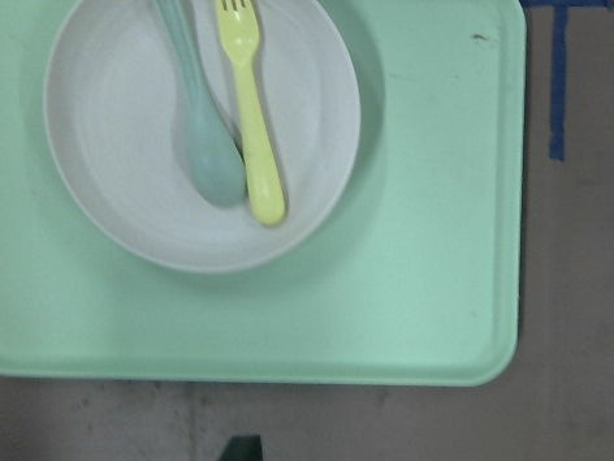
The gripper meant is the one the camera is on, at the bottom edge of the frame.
> how much left or right till im lined up with the fork at 237,24
About 11.5cm to the left.
> How much space is there between your fingertips and the plate at 113,106?
Distance is 33.7cm.
> What advance is still needed to bring the fingertips level with the fork at 237,24?
Around 23.7cm forward.
> In the image, to point at the fork at 237,24, up or down for the end effector?
In the picture, up.
